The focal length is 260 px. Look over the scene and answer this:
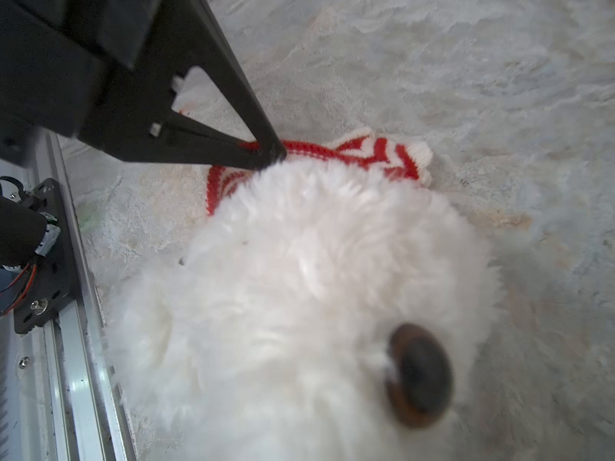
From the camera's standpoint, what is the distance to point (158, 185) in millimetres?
309

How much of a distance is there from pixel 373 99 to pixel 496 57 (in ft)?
0.369

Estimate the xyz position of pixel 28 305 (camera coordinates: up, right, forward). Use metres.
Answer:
(-0.072, -0.290, 0.263)

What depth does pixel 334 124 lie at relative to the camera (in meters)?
0.272

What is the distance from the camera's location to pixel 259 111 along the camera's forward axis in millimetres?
124

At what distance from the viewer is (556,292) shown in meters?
0.160

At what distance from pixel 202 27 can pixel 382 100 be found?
216 mm

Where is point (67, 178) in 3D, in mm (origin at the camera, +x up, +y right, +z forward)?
(69, -341, 373)

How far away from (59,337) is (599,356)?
0.431 m

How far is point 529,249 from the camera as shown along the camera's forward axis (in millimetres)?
175

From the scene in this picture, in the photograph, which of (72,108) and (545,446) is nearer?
(72,108)

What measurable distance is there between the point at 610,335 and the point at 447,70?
0.233 metres

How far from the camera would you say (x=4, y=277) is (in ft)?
0.906

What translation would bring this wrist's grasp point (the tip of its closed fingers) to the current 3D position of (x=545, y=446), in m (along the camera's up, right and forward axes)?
(-0.051, 0.129, 0.041)

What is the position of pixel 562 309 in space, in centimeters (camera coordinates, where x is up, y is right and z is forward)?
(-4.5, 15.5, 15.5)

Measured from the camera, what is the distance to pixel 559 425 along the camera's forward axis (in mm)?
134

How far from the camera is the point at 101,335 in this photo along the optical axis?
238 mm

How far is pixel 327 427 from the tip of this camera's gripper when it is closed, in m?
0.051

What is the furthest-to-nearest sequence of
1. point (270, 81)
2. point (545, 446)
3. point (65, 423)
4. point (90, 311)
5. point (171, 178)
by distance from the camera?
point (270, 81) → point (171, 178) → point (90, 311) → point (65, 423) → point (545, 446)

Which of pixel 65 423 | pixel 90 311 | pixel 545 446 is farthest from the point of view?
pixel 90 311

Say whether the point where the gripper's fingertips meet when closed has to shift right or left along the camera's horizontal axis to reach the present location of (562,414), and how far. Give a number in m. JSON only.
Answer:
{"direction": "right", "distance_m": 0.141}

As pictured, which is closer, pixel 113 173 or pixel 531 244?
pixel 531 244

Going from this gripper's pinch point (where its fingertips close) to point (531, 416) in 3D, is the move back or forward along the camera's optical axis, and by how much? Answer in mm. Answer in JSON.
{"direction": "forward", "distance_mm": 47}

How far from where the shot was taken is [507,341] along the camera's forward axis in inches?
6.13

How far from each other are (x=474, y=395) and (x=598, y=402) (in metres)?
0.059

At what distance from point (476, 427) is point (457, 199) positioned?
142 mm
